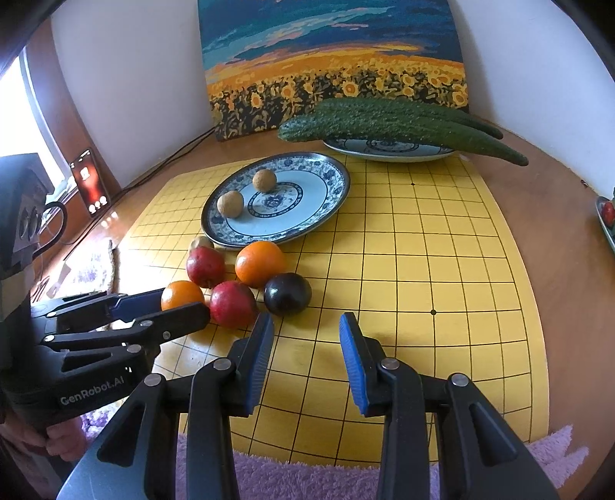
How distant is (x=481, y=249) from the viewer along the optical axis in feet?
0.488

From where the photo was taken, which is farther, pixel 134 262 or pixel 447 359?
pixel 134 262

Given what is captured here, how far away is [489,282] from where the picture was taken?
0.131 m

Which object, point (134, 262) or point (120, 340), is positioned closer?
point (120, 340)

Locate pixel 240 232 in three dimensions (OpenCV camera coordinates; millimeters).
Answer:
(-61, -23, 206)

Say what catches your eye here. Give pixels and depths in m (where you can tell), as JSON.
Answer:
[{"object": "purple towel", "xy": [307, 477]}, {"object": "blue-patterned plate", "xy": [318, 215]}, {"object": "dark plum", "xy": [287, 293], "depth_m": 0.134}, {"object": "phone", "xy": [90, 189]}]

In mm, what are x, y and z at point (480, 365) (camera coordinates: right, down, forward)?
(100, 63, 101)

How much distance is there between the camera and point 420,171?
0.222 m

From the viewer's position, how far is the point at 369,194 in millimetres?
212

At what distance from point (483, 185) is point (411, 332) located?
0.606 feet

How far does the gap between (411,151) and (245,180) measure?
19.7 centimetres

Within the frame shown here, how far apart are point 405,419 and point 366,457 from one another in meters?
0.071

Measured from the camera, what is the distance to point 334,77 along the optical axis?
31.8 cm

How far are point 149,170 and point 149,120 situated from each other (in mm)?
129

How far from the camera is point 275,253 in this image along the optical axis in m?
0.152

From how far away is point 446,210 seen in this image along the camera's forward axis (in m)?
0.180

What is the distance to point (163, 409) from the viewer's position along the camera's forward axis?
0.053 m

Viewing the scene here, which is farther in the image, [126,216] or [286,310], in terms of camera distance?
[126,216]
